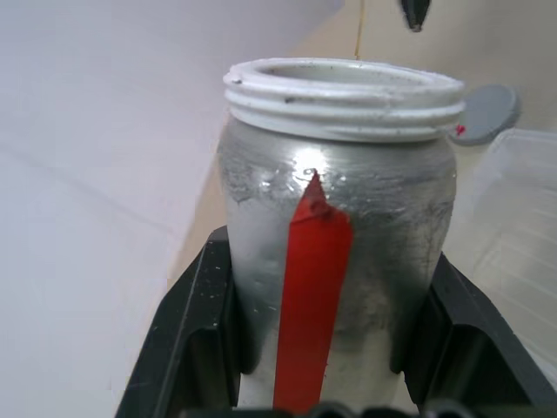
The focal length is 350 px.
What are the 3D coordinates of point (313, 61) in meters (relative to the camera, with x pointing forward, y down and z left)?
(0.076, -0.033, -0.008)

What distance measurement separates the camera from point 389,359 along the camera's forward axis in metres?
0.068

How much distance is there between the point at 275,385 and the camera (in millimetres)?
68

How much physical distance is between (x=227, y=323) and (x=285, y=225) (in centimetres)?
2.1

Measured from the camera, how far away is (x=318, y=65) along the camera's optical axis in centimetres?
7.6

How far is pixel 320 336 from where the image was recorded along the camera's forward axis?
6.0 centimetres

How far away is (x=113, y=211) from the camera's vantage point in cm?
58.5

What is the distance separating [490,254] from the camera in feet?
0.696

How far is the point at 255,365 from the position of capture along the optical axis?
70 millimetres

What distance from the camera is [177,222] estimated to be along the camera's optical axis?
0.601 meters

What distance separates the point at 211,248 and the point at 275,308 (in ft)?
0.070

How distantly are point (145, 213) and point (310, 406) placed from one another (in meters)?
0.596

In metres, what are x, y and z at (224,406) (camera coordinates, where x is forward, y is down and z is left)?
(0.067, 0.039, 0.011)

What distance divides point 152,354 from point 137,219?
0.594 meters

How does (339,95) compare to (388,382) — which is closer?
(339,95)

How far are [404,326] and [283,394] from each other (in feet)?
0.090

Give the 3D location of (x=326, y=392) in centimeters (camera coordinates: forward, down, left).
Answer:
(6.8, 3.6, -1.0)

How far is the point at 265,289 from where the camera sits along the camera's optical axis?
0.060 m

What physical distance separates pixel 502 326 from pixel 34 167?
2.066 ft

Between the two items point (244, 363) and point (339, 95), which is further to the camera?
point (244, 363)
